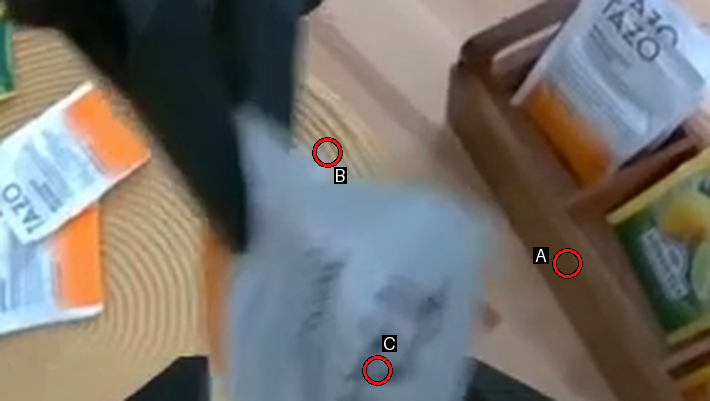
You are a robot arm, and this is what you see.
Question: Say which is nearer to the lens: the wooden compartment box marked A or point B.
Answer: wooden compartment box marked A

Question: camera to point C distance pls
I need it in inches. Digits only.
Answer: 4.0

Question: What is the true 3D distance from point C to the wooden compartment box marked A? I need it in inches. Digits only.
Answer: 10.3

